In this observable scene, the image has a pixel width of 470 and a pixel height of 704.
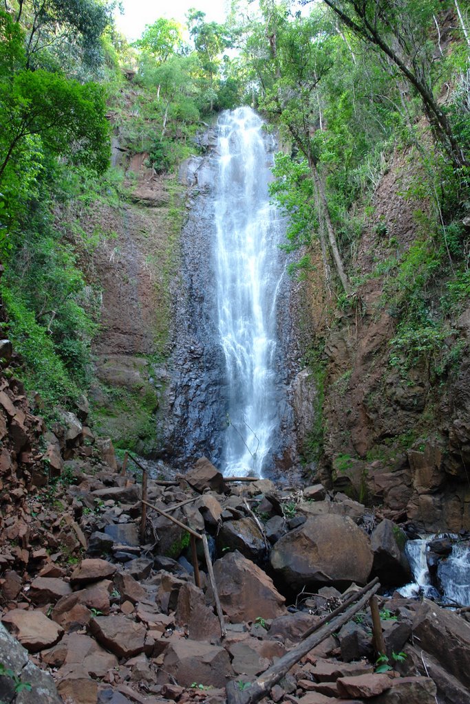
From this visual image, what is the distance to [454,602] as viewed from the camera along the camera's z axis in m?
6.80

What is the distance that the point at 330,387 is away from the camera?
1262cm

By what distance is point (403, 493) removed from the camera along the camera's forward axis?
9.17m

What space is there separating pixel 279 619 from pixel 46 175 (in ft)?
40.5

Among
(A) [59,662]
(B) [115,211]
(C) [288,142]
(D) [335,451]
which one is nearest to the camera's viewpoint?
(A) [59,662]

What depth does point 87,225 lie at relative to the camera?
17.8m

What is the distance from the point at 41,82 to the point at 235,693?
10.0 meters

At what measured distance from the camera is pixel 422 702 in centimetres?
347

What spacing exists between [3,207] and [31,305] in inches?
149

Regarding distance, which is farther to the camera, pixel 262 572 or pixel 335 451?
pixel 335 451

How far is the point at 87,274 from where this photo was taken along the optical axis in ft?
54.0

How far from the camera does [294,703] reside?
373 cm

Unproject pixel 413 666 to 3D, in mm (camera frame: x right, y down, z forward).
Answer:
(1651, 2917, 4039)

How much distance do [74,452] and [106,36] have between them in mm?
27313

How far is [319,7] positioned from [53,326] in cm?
1725

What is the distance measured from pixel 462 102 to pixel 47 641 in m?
12.6

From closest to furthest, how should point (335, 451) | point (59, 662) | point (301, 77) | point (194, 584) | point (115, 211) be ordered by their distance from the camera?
1. point (59, 662)
2. point (194, 584)
3. point (335, 451)
4. point (301, 77)
5. point (115, 211)

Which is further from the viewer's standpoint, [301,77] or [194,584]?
[301,77]

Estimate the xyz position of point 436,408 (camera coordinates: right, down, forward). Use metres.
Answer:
(4.22, 1.19, 9.12)

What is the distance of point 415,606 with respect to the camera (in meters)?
5.82

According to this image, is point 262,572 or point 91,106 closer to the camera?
point 262,572

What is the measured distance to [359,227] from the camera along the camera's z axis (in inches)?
555

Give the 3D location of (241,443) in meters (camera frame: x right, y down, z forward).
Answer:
(0.21, 3.15, 14.95)
